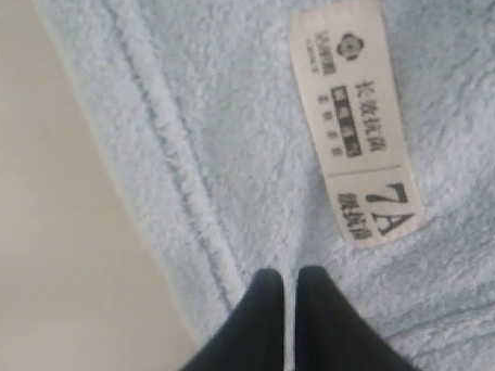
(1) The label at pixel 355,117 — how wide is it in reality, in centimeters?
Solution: 2 centimeters wide.
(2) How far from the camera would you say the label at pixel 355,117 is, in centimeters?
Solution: 12 centimeters from the camera.
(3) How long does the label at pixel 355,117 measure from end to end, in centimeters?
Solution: I make the label at pixel 355,117 about 6 centimeters.
